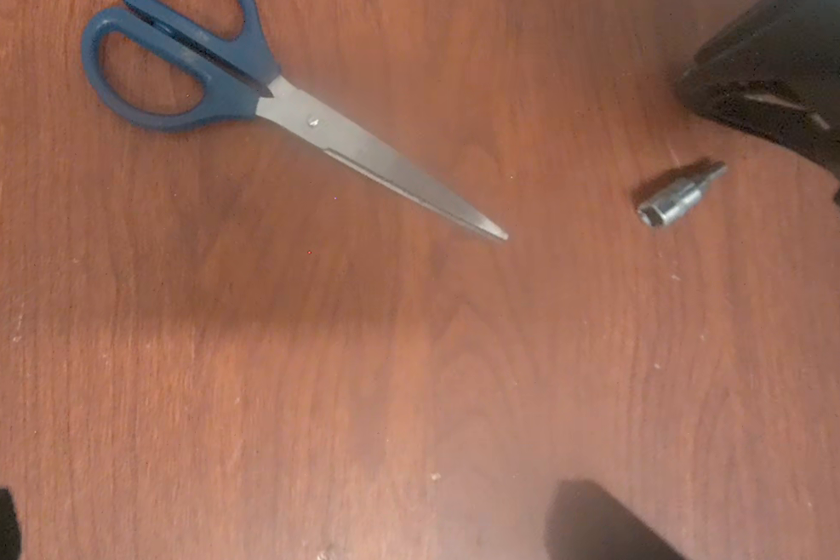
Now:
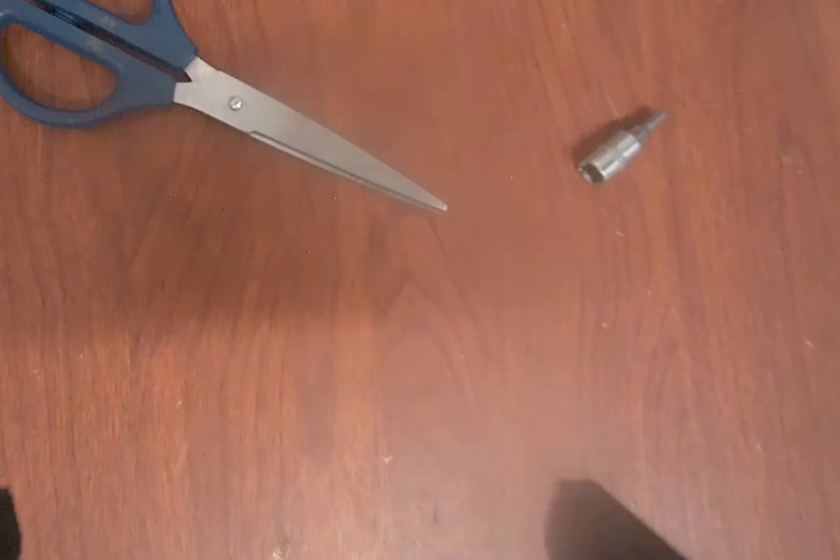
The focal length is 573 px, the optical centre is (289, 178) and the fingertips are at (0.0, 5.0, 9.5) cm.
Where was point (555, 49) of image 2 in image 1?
[620, 97]
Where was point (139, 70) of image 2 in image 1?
[226, 82]
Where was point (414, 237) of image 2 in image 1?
[473, 261]
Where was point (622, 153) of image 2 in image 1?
[682, 200]
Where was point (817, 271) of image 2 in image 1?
out of view
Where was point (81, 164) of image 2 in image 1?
[163, 165]
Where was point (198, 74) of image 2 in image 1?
[280, 91]
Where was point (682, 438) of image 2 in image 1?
[730, 487]
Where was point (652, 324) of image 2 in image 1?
[704, 369]
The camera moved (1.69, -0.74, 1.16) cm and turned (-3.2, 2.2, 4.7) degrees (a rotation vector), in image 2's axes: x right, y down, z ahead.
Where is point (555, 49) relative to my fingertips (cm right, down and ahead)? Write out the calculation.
In image 1: (620, 97)
Lens distortion: small
With the camera's turn undone = (620, 97) rotated by (3.2, -2.2, -4.7) degrees = (586, 40)
Shift in x = 586 - 555 = 31 px
Pixels from centre = 586 - 289 = 297 px
Depth = (focal length * move right - pixels from centre * move ahead) / shift = (573 * 1.69 - 297 * 1.16) / 31 = (968.37 - 344.52) / 31 = 623.85 / 31 = 20.1 cm
Right of the camera ≈ 9.3 cm
Down from the camera ≈ -4.3 cm
Offset = (right, down, depth) - fingertips = (9.3, -4.3, 20.1) - (0.0, 5.0, 9.5) = (9.3, -9.3, 10.6) cm
If I closed now, would that point be between the fingertips? no
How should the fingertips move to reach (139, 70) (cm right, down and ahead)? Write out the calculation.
In image 1: (226, 82)
Lens distortion: small
With the camera's turn undone = (226, 82) rotated by (3.2, -2.2, -4.7) degrees = (194, 55)
Shift in x = 194 - 139 = 55 px
Pixels from centre = 194 - 289 = -95 px
Depth = (focal length * move right - pixels from centre * move ahead) / shift = (573 * 1.69 - (-95) * 1.16) / 55 = (968.37 - (-110.2)) / 55 = 1078.57 / 55 = 19.6 cm
Right of the camera ≈ -5.2 cm
Down from the camera ≈ -3.5 cm
Offset = (right, down, depth) - fingertips = (-5.2, -3.5, 19.6) - (0.0, 5.0, 9.5) = (-5.2, -8.5, 10.1) cm
If I closed now, would that point be between the fingertips? no
